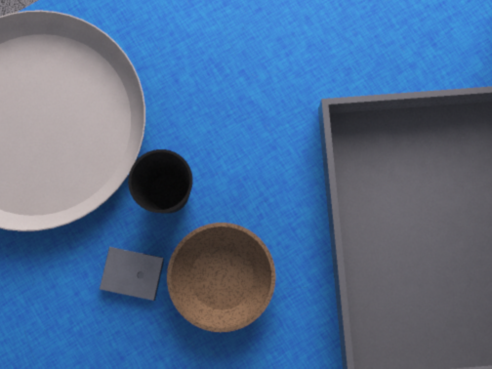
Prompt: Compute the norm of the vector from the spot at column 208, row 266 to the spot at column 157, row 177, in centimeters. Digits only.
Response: 12

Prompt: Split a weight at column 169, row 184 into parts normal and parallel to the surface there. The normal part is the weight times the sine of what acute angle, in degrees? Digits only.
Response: 90

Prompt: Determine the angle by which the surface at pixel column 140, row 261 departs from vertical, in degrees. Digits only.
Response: 90

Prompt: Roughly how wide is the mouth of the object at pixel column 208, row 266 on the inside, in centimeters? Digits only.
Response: 11

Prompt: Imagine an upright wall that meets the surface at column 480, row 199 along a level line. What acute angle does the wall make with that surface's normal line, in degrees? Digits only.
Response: 0

